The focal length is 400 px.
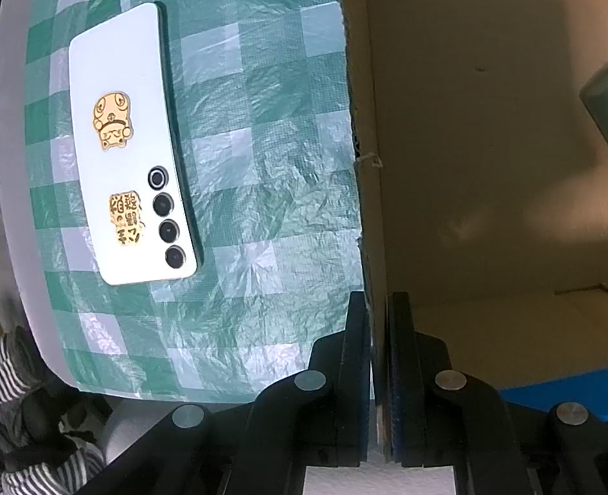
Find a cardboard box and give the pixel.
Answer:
(360, 76)

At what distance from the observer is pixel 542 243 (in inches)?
7.14

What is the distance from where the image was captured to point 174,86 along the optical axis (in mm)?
200

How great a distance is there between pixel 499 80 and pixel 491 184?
0.176 ft

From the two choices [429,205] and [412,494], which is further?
[412,494]

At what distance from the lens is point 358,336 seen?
0.100m

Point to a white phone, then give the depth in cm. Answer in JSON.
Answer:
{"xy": [132, 147], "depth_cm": 20.8}

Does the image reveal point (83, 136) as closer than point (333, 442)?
No

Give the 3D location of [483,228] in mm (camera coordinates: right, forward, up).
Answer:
(91, 186, 8)

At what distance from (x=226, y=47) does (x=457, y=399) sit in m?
0.195

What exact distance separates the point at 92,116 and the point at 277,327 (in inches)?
6.63

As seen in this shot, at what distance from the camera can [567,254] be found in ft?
0.590

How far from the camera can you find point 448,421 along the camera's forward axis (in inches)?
2.90

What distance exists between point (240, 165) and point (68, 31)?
16.5cm

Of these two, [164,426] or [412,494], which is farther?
[412,494]

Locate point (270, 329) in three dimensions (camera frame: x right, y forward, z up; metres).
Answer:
(-0.020, 0.222, -0.047)

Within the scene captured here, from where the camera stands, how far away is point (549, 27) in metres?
0.153

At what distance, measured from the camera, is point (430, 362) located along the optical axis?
0.091 meters

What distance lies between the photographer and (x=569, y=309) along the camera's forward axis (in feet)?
0.528
